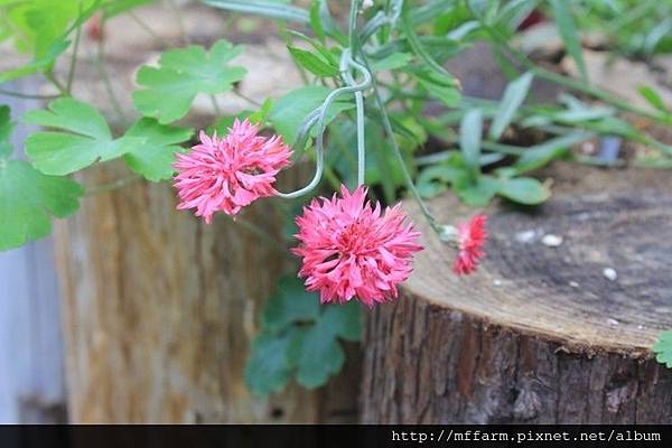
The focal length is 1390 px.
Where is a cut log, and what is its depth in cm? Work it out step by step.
Location: (173, 313)
Opposite edges: (70, 218), (314, 422)
Span in pixels = √((314 - 70)² + (422 - 218)²) = 318 px
Actual span ≈ 17.6 cm
Distance = focal length × actual span / span in pixels = 1390 × 17.6 / 318 = 76.9 cm
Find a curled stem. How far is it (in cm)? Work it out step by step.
Location: (323, 121)
Opposite edges: (291, 198), (354, 61)
Span in pixels = √((354 - 291)² + (198 - 61)²) = 151 px
Actual span ≈ 5.0 cm
Distance = focal length × actual span / span in pixels = 1390 × 5.0 / 151 = 46.0 cm
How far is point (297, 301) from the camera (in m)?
0.709
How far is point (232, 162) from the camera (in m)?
0.444
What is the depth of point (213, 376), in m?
0.777
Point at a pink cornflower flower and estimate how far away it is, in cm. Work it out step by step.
Location: (354, 248)
Opposite edges: (299, 232), (411, 266)
Span in pixels = √((411 - 299)² + (266 - 232)²) = 117 px
Actual span ≈ 3.7 cm
Distance = focal length × actual span / span in pixels = 1390 × 3.7 / 117 = 44.0 cm
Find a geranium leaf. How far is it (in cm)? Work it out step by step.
Location: (75, 138)
Opposite edges: (29, 137), (143, 141)
Span in pixels = √((143 - 29)² + (141 - 137)²) = 114 px
Actual span ≈ 4.3 cm
Distance = focal length × actual span / span in pixels = 1390 × 4.3 / 114 = 52.4 cm
